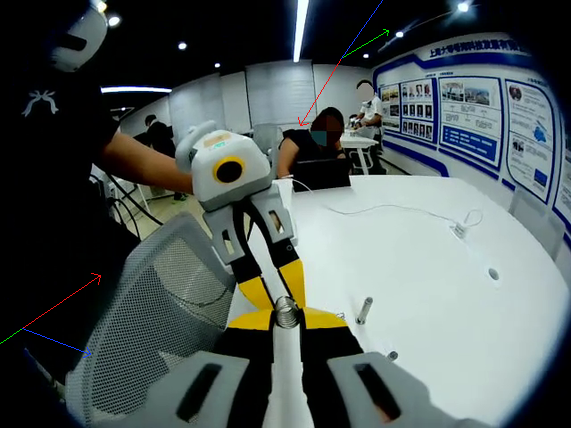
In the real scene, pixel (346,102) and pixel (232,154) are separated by 489 centimetres, point to point.
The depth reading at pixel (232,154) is 14 centimetres.
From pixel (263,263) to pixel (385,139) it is 453 centimetres.
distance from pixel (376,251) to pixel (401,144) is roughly 380 centimetres
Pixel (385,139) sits 371 centimetres from the camera.
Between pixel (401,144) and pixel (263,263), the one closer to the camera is pixel (263,263).
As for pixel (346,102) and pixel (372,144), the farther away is pixel (346,102).
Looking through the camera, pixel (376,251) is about 38 centimetres away.
